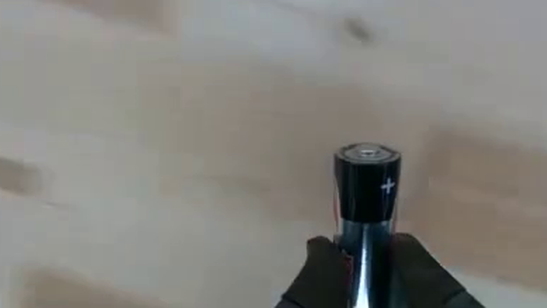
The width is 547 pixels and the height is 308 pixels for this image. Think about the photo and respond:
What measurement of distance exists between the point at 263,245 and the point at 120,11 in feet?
0.236

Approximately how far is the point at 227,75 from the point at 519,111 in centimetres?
7.8

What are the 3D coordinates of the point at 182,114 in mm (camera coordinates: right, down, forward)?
(-24, -10, 123)

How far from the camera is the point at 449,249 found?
12.5 cm

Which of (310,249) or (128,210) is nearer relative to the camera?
(310,249)

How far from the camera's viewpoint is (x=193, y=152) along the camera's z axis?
0.125 meters

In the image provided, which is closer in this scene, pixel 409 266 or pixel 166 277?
pixel 409 266

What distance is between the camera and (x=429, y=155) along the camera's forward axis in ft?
0.397

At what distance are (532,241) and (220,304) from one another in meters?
0.091

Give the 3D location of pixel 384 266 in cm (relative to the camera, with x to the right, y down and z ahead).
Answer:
(2.4, 2.4, 9.5)

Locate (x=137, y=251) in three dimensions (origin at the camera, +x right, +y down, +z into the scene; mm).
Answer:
(-39, 28, 130)

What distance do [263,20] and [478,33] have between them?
0.055 metres

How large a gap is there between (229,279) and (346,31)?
7.5 centimetres

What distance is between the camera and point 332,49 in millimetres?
118

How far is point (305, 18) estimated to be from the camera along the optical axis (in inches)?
4.63

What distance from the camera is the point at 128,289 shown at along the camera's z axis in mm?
132

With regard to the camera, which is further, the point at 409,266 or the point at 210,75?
the point at 210,75

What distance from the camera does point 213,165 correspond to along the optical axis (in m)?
0.125

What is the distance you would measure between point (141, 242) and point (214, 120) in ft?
0.134

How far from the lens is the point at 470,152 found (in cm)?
12.0

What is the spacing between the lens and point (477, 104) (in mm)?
118
